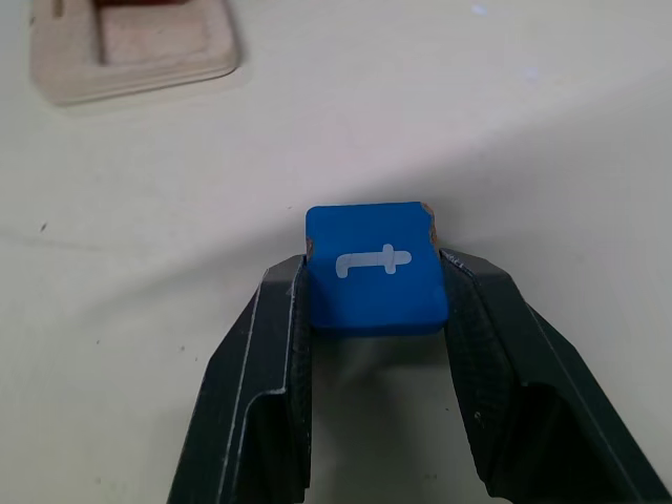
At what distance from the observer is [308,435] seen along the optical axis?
0.070 meters

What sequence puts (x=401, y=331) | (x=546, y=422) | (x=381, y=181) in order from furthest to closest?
1. (x=381, y=181)
2. (x=401, y=331)
3. (x=546, y=422)

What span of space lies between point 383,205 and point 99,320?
7.7 cm

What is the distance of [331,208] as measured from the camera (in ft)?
0.350

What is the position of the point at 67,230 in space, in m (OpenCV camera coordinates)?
(-0.071, -0.006, 0.110)

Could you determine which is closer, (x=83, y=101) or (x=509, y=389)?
(x=509, y=389)

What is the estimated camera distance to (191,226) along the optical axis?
0.370ft

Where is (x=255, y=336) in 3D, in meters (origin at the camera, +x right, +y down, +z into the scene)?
(-0.012, 0.014, 0.067)

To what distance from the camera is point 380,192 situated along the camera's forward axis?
0.389 ft

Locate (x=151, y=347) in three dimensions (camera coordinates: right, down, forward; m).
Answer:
(-0.043, 0.023, 0.098)

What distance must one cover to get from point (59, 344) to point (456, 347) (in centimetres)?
9.0

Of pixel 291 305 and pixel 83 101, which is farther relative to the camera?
pixel 83 101

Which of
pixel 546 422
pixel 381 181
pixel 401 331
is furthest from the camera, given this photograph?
pixel 381 181

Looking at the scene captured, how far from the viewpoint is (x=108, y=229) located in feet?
0.365

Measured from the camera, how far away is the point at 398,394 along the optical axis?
0.096 meters

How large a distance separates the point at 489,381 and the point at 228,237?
0.243 ft

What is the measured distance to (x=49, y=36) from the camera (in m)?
0.130

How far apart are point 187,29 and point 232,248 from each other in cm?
8.1

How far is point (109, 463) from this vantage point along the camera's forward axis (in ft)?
0.285

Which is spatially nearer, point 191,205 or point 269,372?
point 269,372

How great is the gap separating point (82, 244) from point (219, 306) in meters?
0.041

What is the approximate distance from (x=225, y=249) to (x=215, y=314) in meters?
0.018

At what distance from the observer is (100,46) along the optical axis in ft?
0.425
